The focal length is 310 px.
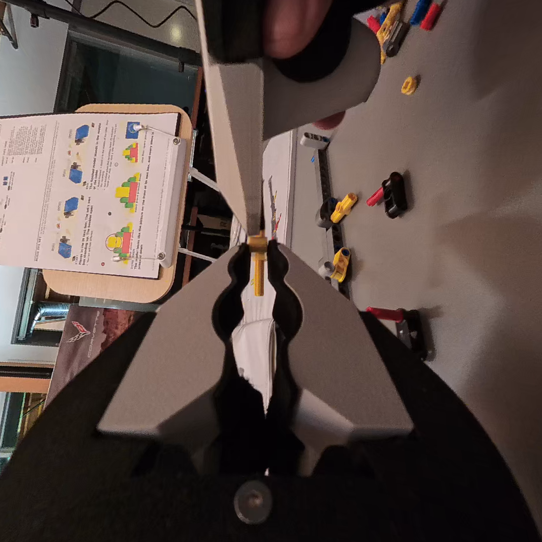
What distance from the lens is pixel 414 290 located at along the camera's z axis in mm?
147

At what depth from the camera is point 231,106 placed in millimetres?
95

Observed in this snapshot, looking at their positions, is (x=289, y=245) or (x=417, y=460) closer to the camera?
(x=417, y=460)

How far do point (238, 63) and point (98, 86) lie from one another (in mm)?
5011

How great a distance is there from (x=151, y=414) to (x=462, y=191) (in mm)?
136

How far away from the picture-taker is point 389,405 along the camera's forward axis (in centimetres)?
6.9

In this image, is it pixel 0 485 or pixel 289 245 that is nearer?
pixel 0 485

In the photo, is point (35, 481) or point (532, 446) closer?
point (35, 481)

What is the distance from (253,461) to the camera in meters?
0.077

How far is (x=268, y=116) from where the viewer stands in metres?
0.107

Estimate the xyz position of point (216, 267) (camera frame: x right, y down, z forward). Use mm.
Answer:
(-21, -1, 117)

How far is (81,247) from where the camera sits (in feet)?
1.712

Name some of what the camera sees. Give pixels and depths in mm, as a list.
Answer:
- grey tabletop (512, 274): 106 mm
- long grey beam assembly (328, 210): 230 mm
- stand (96, 286): 511 mm

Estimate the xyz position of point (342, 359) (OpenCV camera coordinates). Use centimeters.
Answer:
(1.8, 2.3, 8.0)

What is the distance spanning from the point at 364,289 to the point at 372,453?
0.133m

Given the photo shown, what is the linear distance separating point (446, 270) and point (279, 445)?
0.099m

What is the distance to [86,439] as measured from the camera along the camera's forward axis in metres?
0.059

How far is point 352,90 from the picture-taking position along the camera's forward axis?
11.0cm
